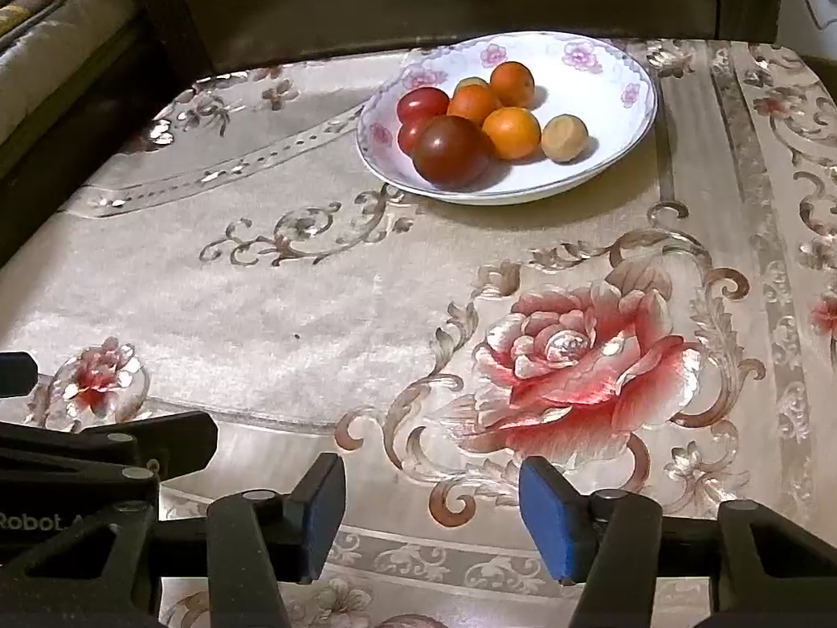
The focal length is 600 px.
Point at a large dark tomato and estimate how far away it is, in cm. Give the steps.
Position in the image: (451, 154)
Edge pixels: (422, 133), (481, 172)
Size in the image = √((481 − 422)² + (172 − 133)²) = 71 px
Physical size ≈ 3.9 cm
Depth = focal length × physical size / size in the image = 600 × 3.9 / 71 = 33.0 cm
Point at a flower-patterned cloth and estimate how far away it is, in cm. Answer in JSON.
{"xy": [696, 328], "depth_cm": 24.7}
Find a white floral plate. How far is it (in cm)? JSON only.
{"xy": [585, 78], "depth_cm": 36.0}
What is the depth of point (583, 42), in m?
0.360
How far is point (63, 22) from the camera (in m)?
0.393
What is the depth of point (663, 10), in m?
0.370
